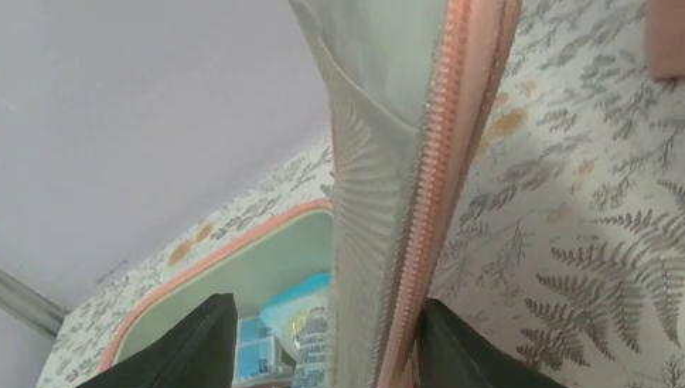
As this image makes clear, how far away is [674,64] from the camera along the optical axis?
0.401 m

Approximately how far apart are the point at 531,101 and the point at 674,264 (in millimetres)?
211

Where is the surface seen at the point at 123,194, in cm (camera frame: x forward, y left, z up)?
(75.4, 27.2, -0.2)

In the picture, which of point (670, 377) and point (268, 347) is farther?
point (268, 347)

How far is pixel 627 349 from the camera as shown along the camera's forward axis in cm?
29.7

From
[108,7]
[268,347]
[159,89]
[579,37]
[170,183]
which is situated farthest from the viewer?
[170,183]

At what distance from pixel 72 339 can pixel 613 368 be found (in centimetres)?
67.7

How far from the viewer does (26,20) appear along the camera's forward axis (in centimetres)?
62.7

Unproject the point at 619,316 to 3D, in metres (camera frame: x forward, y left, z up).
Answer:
(0.312, -0.143, -0.064)

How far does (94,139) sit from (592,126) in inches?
21.32

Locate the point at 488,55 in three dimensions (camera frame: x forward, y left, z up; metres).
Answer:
(0.096, -0.023, 0.021)

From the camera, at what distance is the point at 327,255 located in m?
0.436

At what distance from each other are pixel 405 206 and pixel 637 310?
247 millimetres

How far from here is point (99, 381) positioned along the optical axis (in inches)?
3.56

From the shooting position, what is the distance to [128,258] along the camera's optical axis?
0.809m

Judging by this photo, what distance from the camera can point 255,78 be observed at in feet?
2.228

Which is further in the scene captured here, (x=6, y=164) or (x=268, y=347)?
(x=6, y=164)

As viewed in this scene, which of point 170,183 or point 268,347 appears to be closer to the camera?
point 268,347

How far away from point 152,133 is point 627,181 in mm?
522

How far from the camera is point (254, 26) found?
2.122ft

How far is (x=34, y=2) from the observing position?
2.023 ft

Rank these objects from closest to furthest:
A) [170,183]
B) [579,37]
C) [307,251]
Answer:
[307,251], [579,37], [170,183]
